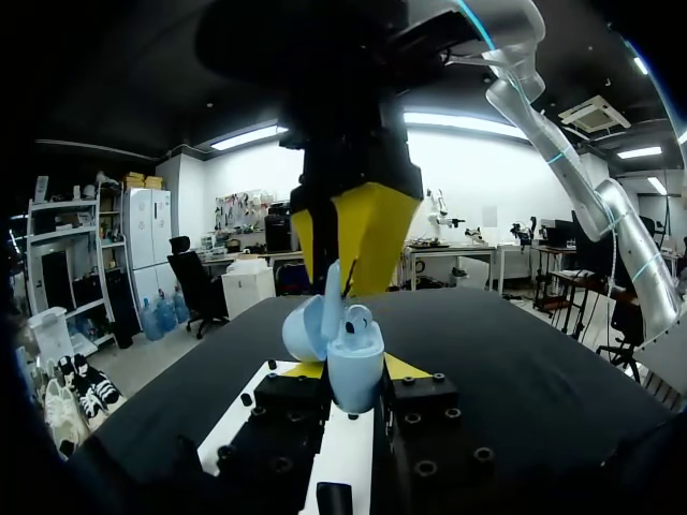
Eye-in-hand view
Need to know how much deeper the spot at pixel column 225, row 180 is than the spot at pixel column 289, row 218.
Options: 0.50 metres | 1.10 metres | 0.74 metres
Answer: 0.50 metres
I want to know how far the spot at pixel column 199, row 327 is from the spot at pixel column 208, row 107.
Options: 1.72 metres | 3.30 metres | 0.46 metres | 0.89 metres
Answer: 3.30 metres
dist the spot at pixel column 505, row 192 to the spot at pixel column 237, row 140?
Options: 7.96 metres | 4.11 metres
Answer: 4.11 metres
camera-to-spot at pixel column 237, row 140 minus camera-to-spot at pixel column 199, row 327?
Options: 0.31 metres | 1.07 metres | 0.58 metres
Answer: 0.58 metres
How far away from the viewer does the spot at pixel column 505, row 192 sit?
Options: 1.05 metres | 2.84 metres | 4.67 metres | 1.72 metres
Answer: 2.84 metres
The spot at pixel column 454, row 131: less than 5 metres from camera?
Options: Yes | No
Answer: Yes
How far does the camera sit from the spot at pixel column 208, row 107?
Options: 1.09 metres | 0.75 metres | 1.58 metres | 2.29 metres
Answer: 2.29 metres
